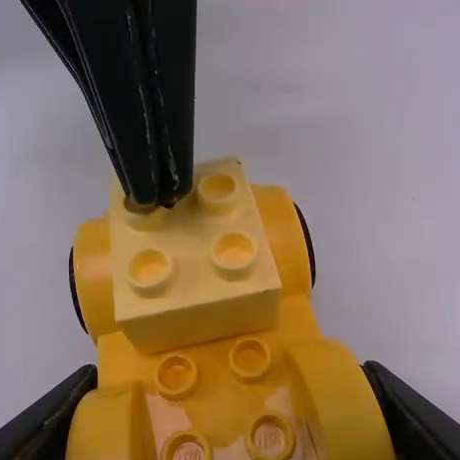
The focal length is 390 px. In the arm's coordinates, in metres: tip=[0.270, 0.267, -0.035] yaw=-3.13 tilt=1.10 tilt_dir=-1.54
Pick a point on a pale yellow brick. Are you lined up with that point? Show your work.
Pale yellow brick: pixel (191, 261)
Spot straight below the gripper: (232, 387)
Gap right in the picture: about -0.007 m
Gap up in the picture: about 0.016 m
Picture right, in the arm's axes = (cos(yaw), sin(yaw)) = (cos(-3.13), sin(-3.13)) = (-1.000, -0.012)
Picture up, in the arm's axes = (-sin(yaw), cos(yaw)) = (0.012, -1.000)
Move = gap right * picture right + gap up * picture up = -0.007 * (-1.000, -0.012) + 0.016 * (0.012, -1.000) = (0.007, -0.016) m
Goal = tip + move = (0.270, 0.267) + (0.007, -0.016) = (0.277, 0.251) m
Distance to move = sqrt(0.007^2 + (-0.016)^2) = 0.017 m
Lined up (within 0.02 m)? 0.017 < 0.02, so yes
